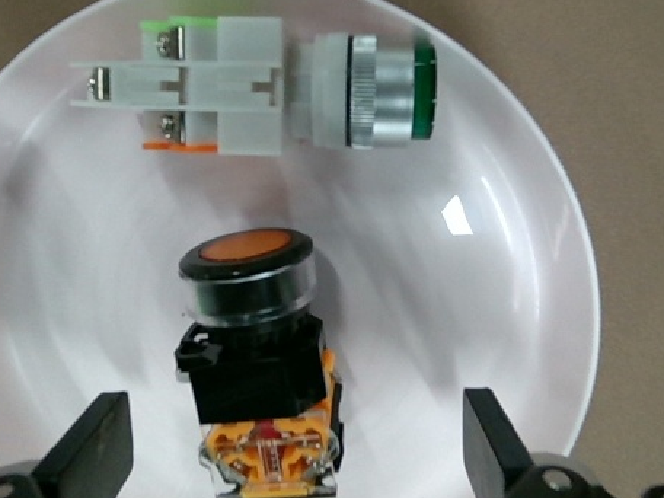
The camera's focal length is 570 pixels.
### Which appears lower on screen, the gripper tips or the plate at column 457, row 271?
The gripper tips.

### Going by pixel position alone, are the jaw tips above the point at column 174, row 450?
Yep.

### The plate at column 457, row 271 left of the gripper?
Nope.

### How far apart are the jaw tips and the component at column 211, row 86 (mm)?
94

